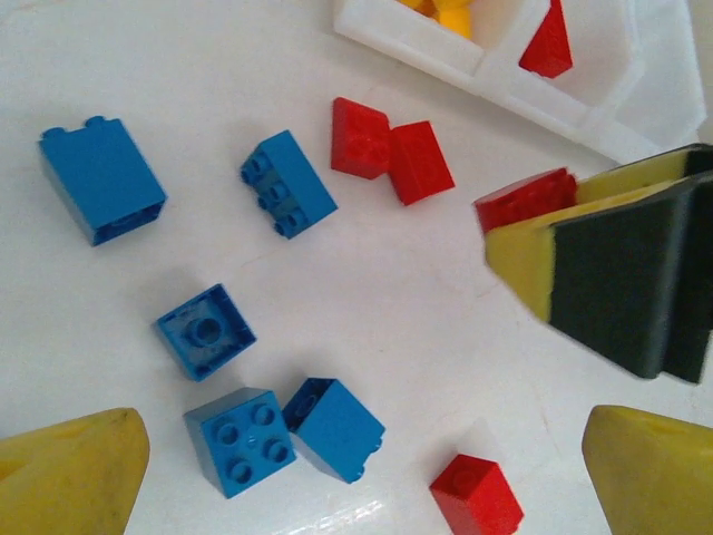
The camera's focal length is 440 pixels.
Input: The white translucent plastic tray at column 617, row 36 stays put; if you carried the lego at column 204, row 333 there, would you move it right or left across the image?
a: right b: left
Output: a
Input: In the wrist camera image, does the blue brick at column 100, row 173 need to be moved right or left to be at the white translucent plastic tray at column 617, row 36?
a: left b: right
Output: b
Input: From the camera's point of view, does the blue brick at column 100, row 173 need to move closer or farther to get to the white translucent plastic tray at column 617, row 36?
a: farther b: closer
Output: a
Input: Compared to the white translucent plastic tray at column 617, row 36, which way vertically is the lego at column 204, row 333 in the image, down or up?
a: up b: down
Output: b
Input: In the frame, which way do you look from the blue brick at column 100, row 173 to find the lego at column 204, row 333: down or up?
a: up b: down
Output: b
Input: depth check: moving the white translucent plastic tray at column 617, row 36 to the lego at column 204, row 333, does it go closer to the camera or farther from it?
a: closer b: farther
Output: a
